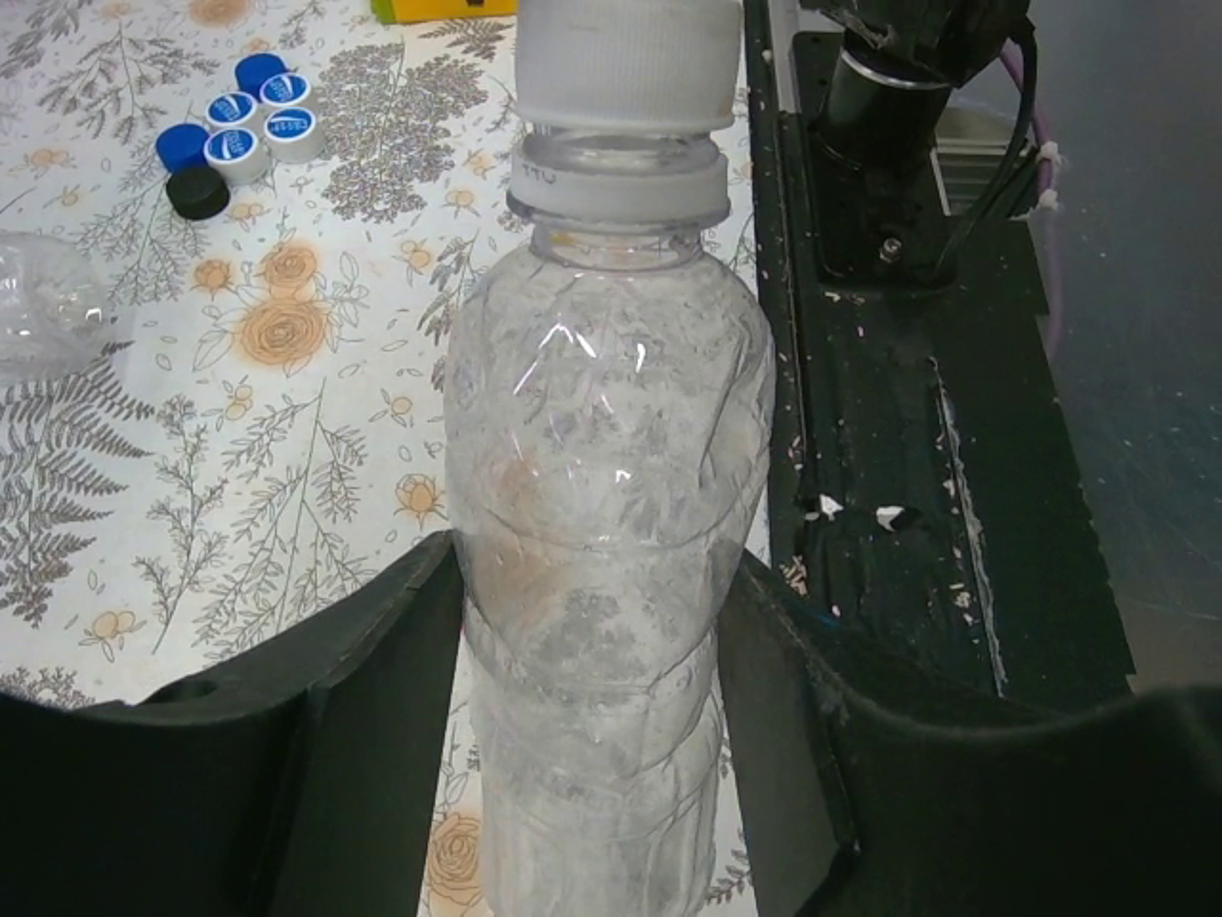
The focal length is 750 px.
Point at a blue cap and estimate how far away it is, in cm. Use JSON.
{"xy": [180, 144], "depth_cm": 41.0}
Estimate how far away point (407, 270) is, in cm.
38.5
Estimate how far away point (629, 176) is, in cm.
9.5
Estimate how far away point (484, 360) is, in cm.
11.2
